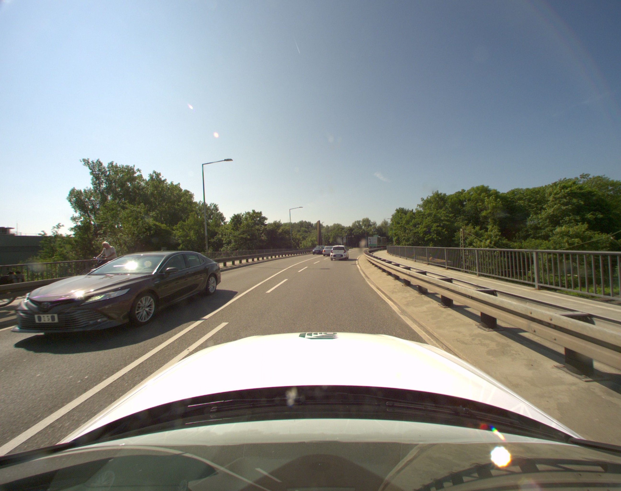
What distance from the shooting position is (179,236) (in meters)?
46.3

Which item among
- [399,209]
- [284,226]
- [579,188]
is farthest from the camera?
[399,209]

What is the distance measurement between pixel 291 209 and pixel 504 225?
66902 mm

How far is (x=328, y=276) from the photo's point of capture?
1171 cm

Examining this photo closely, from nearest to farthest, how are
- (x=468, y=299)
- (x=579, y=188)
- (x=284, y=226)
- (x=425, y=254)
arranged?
(x=468, y=299), (x=425, y=254), (x=284, y=226), (x=579, y=188)

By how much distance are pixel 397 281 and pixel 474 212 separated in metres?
69.7

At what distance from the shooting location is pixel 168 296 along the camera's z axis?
5.36 metres

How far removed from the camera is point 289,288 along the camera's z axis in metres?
8.44

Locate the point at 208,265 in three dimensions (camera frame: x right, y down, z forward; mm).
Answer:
(-3435, 686, 7518)

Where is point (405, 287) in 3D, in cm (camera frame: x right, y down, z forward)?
(293, 138, 753)

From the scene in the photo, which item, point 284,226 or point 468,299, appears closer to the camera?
point 468,299

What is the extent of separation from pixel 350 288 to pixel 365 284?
38.6 inches

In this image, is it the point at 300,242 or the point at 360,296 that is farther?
the point at 300,242

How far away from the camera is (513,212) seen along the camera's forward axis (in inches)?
2740

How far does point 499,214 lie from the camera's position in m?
61.4

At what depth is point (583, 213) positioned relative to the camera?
50.9 meters

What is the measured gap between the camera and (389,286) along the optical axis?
26.0ft

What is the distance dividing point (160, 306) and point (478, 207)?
81.3 meters

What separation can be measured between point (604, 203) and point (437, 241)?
40090 millimetres

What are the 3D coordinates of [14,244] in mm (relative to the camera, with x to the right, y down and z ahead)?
(-92260, 81, 71283)

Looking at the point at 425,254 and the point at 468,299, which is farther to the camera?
the point at 425,254

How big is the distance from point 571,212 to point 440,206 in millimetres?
26520

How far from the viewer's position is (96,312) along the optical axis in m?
4.50
